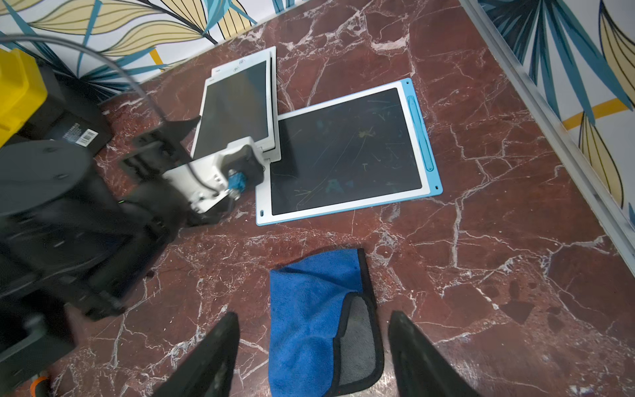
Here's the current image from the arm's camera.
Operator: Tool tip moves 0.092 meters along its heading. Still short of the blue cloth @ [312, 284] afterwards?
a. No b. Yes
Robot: b
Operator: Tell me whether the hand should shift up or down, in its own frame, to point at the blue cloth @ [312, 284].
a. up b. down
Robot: b
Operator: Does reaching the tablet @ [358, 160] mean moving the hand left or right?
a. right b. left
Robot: a
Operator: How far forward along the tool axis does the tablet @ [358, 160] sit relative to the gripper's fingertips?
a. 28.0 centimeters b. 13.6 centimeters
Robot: a
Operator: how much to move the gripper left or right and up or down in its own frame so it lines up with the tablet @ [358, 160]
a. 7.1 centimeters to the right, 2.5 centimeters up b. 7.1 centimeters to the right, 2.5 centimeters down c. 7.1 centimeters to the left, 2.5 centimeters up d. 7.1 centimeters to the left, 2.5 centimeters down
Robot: b
